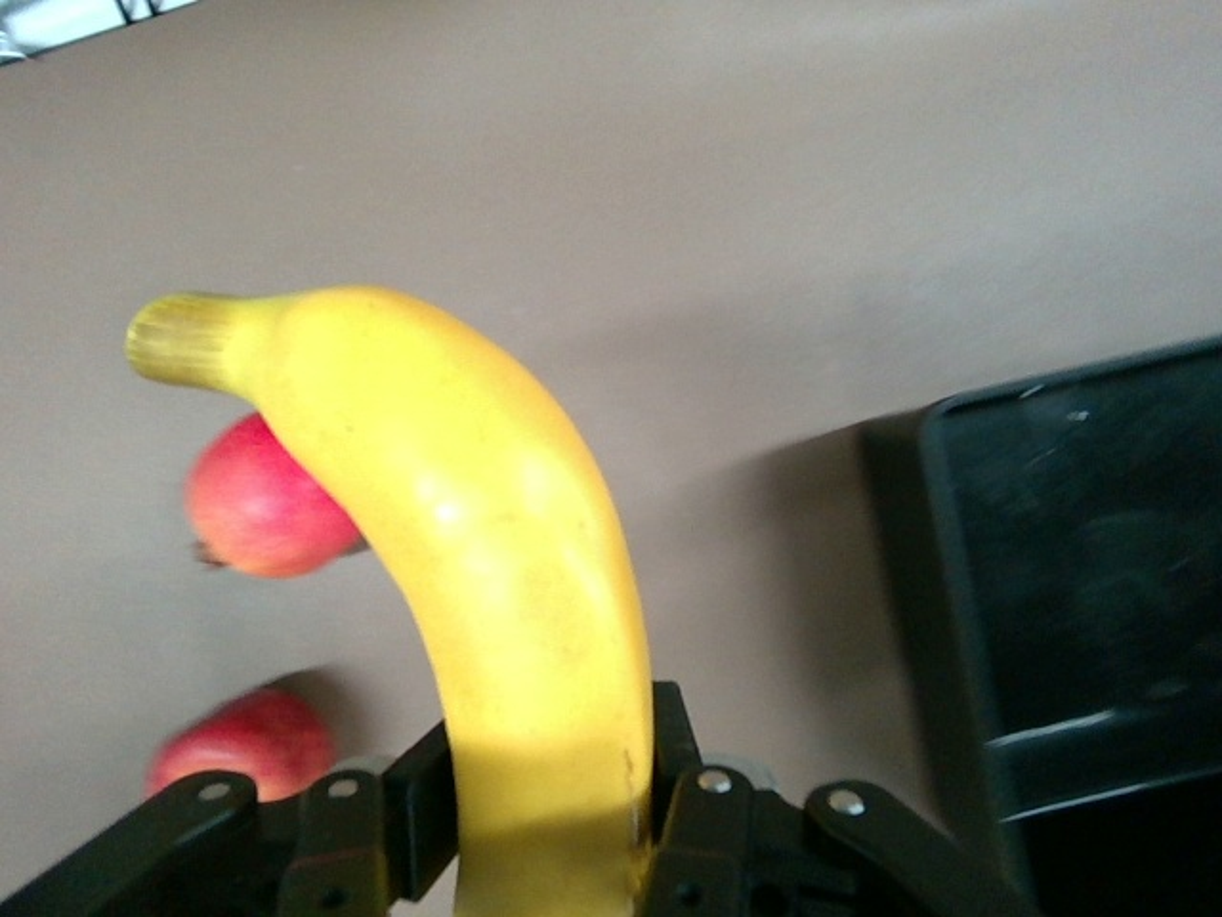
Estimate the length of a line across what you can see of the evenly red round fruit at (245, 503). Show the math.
Physical size ≈ 6.6 cm
Edge pixels: (201, 454), (307, 572)
Size in pixels = √((307 - 201)² + (572 - 454)²) = 159 px
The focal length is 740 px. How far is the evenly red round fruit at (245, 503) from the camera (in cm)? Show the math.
Depth = focal length · physical size / size in pixels = 740 · 6.6 / 159 = 30.7 cm
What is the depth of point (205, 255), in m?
0.364
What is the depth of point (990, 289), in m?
0.371
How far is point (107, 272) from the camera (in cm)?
36.4
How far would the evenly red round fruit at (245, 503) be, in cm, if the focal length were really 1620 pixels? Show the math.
Depth = focal length · physical size / size in pixels = 1620 · 6.6 / 159 = 67.2 cm
